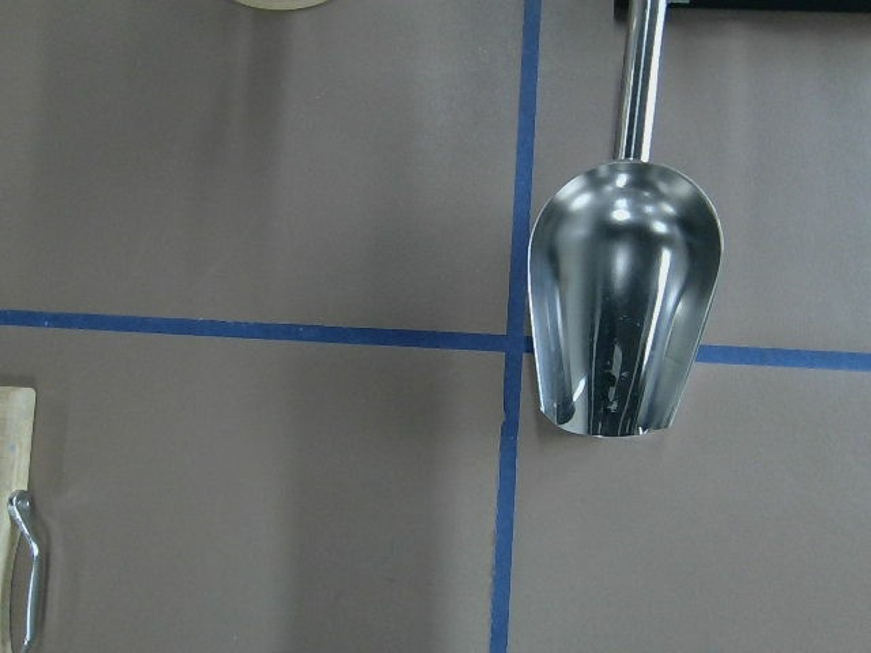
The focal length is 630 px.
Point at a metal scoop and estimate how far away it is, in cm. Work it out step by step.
Position in the image: (628, 241)
Endpoints: (548, 201), (720, 238)
Apparent size = √((720 − 548)² + (238 − 201)²) = 176 px
Actual size ≈ 8.8 cm
Depth = focal length × actual size / apparent size = 630 × 8.8 / 176 = 31.5 cm
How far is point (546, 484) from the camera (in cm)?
35.7
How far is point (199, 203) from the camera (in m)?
0.388
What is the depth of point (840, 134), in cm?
35.7
